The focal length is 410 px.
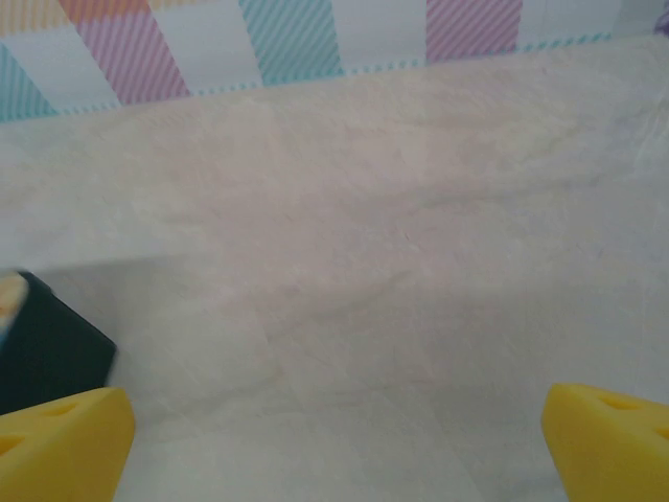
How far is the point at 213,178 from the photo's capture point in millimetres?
344

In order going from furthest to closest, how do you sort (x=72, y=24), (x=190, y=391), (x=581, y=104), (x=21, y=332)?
(x=72, y=24), (x=581, y=104), (x=190, y=391), (x=21, y=332)

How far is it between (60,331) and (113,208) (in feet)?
0.524

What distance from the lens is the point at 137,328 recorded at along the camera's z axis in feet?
0.862

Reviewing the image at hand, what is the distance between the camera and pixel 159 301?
0.273 meters

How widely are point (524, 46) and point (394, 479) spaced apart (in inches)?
16.37

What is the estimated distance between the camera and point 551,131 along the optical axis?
12.20 inches

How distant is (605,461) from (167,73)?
49.4 centimetres

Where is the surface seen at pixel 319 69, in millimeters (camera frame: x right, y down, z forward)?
(-11, -194, 433)

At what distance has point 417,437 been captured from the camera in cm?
19.6

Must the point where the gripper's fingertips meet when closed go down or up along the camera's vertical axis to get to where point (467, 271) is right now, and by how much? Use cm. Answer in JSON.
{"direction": "up", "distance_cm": 2.4}

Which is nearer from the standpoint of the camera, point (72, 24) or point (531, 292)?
point (531, 292)

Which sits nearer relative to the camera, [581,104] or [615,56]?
[581,104]

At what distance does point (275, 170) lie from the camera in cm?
33.6

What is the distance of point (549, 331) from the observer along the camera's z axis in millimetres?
216

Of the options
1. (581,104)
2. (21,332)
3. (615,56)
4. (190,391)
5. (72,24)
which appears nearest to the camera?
(21,332)

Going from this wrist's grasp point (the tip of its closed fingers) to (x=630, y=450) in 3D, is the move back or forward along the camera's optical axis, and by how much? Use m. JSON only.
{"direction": "back", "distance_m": 0.025}

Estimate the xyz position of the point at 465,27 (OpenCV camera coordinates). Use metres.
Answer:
(0.132, -0.218, 0.396)

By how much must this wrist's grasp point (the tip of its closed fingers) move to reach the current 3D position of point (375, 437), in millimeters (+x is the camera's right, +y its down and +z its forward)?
(21, 55, 106)

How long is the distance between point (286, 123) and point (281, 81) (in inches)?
3.81

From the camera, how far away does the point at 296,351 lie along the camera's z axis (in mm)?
234

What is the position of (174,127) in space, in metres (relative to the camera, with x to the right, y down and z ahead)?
(-0.154, -0.124, 0.404)

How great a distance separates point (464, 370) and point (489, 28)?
1.132 ft

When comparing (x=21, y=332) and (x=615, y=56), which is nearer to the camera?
(x=21, y=332)

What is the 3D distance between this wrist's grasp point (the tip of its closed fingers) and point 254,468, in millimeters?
133

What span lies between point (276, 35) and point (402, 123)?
0.171 meters

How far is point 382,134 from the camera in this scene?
1.123ft
